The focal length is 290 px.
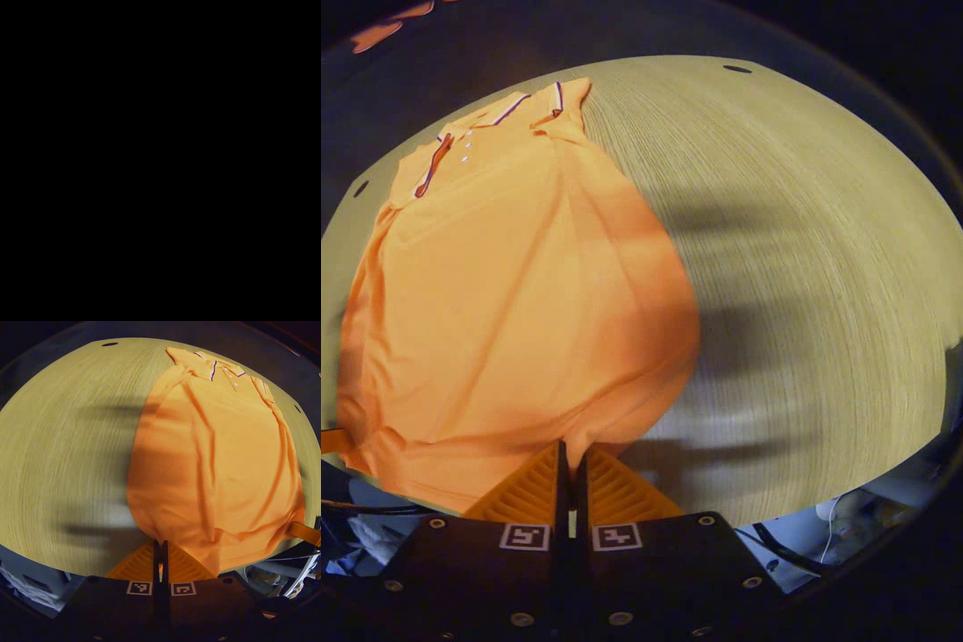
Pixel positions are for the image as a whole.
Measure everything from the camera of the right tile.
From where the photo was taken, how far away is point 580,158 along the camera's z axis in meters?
0.20

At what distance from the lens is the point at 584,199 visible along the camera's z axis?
0.18 meters

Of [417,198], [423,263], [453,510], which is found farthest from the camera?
[417,198]

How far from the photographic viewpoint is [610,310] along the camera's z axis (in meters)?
0.16

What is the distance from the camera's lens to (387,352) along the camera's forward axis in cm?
16.5

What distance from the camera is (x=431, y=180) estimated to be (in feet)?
0.78

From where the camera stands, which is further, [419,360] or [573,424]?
[419,360]

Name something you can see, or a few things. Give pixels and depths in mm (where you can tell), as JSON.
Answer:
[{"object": "table", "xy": [841, 268]}, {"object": "shirt", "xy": [510, 304], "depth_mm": 167}]

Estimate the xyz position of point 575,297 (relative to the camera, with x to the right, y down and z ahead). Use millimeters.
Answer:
(-39, -16, 162)

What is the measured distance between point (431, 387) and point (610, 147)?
0.870ft

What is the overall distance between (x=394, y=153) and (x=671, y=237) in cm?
65.7

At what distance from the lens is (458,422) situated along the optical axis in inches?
5.71

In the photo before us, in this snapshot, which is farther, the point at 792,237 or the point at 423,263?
the point at 423,263

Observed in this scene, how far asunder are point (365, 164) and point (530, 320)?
2.540 ft

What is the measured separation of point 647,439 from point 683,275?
10.1cm

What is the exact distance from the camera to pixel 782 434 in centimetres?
12.9

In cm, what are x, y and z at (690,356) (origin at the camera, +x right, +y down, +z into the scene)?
(2.6, 2.0, 14.6)

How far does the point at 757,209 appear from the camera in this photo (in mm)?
168
